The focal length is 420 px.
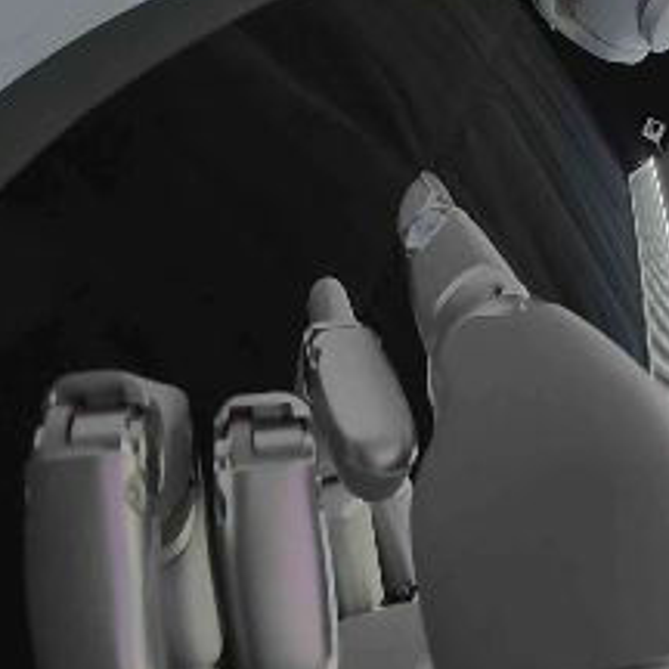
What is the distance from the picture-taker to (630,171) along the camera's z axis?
7.854 feet

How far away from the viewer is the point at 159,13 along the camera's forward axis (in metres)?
0.29

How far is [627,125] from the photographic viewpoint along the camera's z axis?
2.23 m

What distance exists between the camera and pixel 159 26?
0.989 ft

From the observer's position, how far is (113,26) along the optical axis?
252mm

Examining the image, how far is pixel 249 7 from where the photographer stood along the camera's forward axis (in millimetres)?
404

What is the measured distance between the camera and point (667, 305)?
5.133 feet

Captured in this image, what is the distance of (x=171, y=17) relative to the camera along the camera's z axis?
0.31 m
